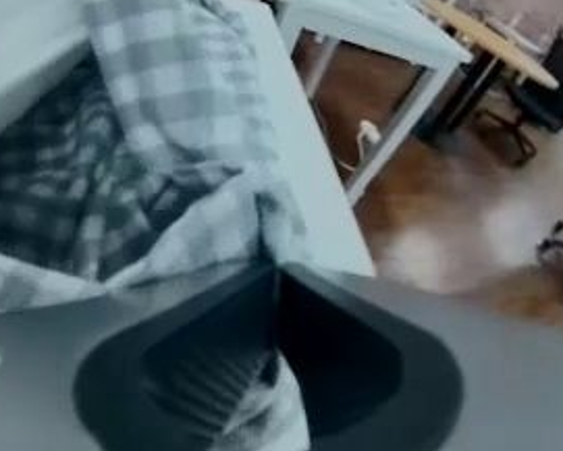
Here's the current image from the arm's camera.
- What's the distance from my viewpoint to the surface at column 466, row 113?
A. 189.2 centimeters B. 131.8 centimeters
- A.
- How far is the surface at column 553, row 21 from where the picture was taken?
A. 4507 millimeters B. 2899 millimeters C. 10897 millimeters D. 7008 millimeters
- B.
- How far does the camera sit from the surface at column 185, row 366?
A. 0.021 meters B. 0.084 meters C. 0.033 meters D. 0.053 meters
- B.
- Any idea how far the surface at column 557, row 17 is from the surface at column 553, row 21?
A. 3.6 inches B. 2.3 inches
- A.
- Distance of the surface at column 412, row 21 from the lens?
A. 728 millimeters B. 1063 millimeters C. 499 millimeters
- A.
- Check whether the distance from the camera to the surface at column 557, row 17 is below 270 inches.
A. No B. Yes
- B.
